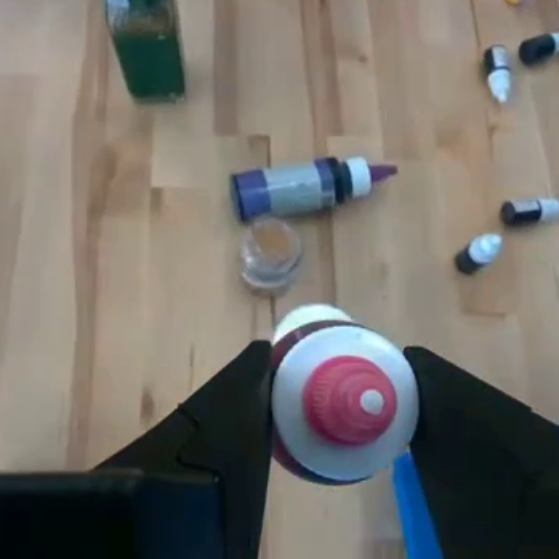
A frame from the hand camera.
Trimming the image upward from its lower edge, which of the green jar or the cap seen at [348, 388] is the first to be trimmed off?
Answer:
The cap.
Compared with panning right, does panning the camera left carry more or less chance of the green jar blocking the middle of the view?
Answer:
More.
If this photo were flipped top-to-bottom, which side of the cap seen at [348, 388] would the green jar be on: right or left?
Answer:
Left.
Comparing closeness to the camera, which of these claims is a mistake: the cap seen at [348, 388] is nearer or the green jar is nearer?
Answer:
The green jar is nearer.
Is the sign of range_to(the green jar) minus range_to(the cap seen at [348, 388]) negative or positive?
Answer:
Positive.
